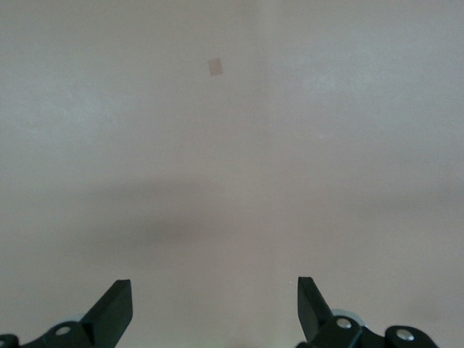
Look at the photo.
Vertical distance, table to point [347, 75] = 0 millimeters
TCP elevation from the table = 411 millimeters
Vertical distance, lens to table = 560 millimeters
